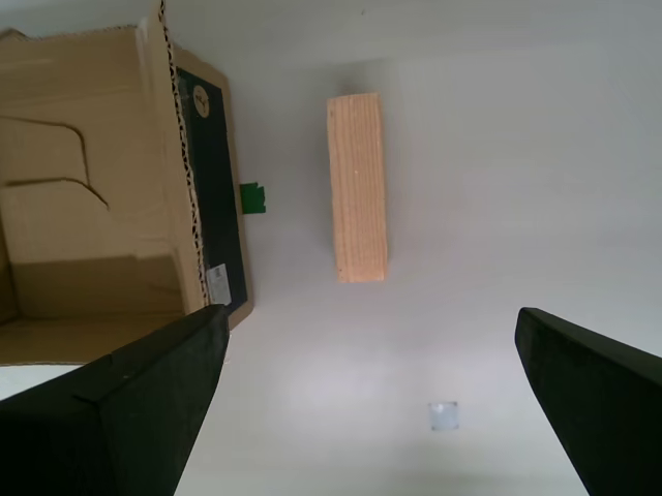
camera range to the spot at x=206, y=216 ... 272 mm
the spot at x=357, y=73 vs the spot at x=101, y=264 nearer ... The spot at x=357, y=73
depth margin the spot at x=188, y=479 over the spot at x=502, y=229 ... 81 mm
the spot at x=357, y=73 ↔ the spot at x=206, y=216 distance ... 158 mm
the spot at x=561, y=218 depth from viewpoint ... 305 mm
